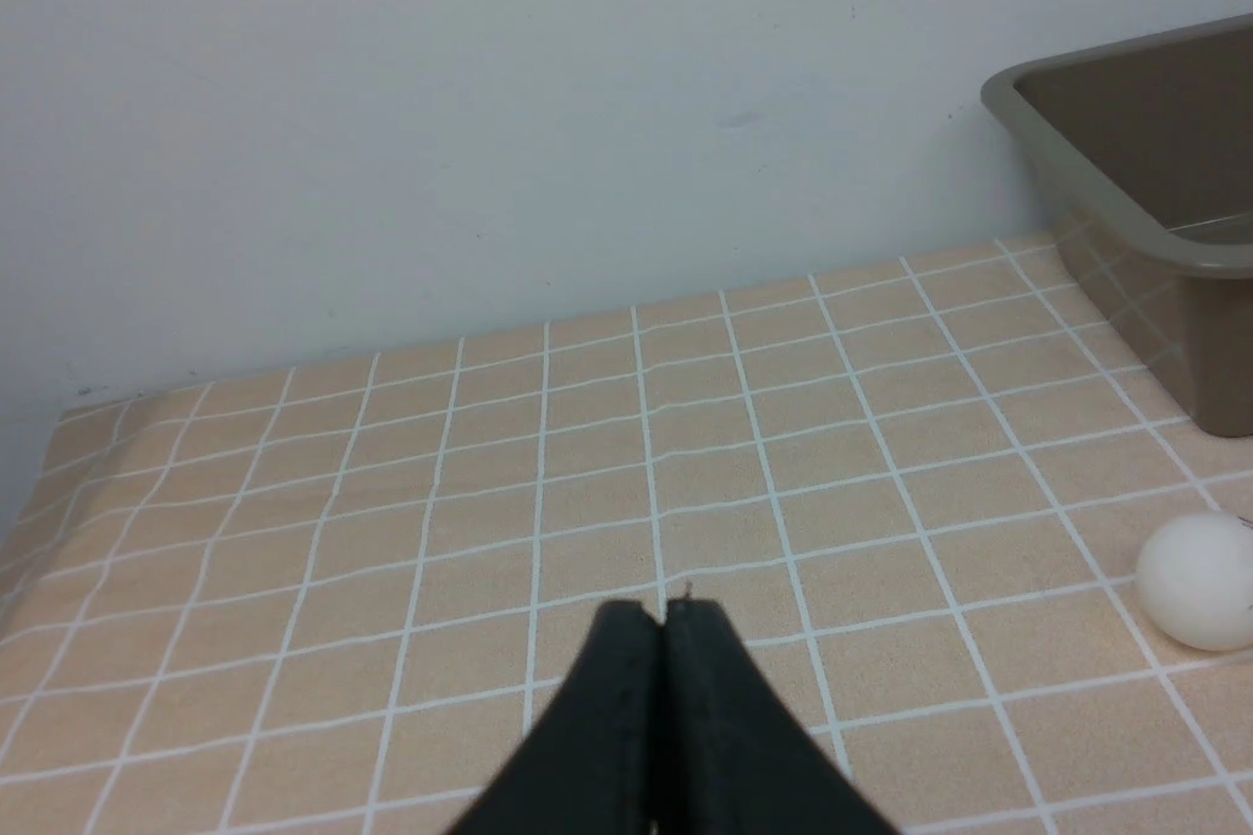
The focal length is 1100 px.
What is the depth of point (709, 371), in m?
0.53
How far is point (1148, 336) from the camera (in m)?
0.43
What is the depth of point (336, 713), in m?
0.39
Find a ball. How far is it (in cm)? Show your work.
Location: (1212, 580)
Opposite edges: (1212, 512), (1212, 651)
Apparent span = 651 - 512 = 139 px
Physical span ≈ 4.0 cm
Distance from the camera = focal length × physical span / apparent span = 1100 × 4.0 / 139 = 31.7 cm
